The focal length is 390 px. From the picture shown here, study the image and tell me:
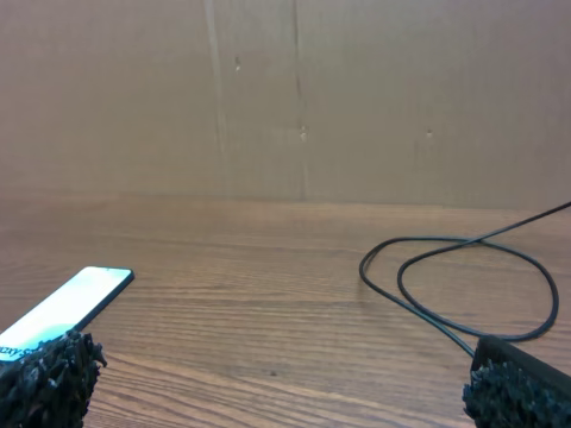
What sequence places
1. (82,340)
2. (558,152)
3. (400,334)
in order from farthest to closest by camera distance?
(558,152) → (400,334) → (82,340)

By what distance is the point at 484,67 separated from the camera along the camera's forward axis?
0.508 meters

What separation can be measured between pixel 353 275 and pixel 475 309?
0.430 ft

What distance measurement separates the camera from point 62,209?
0.713 m

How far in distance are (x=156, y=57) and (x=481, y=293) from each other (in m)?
0.594

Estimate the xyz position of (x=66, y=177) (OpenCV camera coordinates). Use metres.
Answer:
(-0.460, -0.076, 0.805)

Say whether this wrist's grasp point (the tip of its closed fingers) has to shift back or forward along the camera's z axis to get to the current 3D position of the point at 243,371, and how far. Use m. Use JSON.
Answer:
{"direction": "forward", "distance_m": 0.237}

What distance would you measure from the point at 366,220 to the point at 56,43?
629 mm

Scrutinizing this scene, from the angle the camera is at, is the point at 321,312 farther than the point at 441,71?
No

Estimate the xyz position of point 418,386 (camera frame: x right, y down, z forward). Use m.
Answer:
(0.105, 0.137, 0.303)

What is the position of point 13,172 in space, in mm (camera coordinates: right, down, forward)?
(-601, -91, 847)

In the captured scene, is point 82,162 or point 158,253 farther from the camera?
point 82,162

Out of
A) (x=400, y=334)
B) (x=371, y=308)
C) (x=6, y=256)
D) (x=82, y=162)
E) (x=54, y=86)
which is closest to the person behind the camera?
(x=400, y=334)

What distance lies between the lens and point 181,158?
2.311 feet

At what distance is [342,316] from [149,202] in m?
0.468

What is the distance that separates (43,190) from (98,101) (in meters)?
0.263

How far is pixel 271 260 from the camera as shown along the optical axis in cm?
49.1

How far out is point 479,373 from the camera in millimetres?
91

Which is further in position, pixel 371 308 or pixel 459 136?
pixel 459 136

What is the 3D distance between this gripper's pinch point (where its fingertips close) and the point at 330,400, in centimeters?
23.5

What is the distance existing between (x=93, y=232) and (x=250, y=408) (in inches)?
17.28

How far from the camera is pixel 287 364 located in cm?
33.5

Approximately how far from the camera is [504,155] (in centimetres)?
54.5

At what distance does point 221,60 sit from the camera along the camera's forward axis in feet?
2.005

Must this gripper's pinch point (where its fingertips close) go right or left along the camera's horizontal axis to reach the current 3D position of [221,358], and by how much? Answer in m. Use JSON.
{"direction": "left", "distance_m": 0.057}

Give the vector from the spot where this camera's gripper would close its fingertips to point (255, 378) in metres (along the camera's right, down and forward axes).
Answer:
(-0.026, 0.104, 0.229)

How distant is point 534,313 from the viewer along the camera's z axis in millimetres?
367
